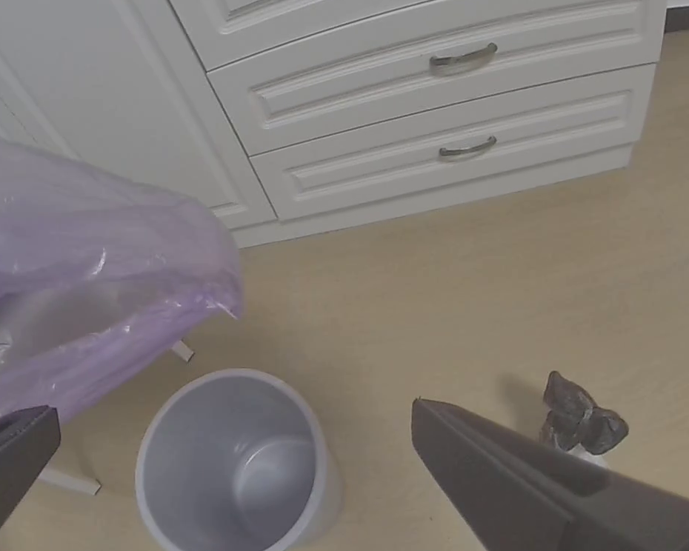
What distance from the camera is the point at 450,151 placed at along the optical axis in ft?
2.316

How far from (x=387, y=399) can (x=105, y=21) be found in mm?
752

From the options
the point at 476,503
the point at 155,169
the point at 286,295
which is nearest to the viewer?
the point at 476,503

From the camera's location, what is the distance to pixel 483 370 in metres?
0.644

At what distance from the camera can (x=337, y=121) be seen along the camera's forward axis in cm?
63.2

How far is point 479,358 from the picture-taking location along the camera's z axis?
0.657 meters

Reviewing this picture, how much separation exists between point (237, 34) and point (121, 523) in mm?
863

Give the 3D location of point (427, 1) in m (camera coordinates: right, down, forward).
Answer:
(0.142, -0.379, 0.482)

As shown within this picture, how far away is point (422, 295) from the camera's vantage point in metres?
0.745

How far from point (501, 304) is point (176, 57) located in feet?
2.261

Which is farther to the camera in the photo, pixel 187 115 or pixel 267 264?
pixel 267 264

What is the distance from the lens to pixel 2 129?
52.2cm

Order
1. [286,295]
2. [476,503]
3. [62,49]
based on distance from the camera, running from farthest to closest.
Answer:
[286,295] → [62,49] → [476,503]

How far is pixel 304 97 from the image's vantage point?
586 millimetres

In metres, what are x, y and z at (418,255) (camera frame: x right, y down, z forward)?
(0.149, -0.038, 0.797)

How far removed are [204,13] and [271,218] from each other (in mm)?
445

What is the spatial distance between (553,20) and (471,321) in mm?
505

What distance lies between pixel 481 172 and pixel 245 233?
51.7cm

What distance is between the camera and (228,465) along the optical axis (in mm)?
573

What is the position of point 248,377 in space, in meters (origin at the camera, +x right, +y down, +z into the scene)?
(-0.111, 0.126, 0.457)

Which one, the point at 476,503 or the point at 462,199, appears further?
the point at 462,199

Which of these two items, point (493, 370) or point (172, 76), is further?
point (493, 370)

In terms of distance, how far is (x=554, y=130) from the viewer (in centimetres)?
69.1
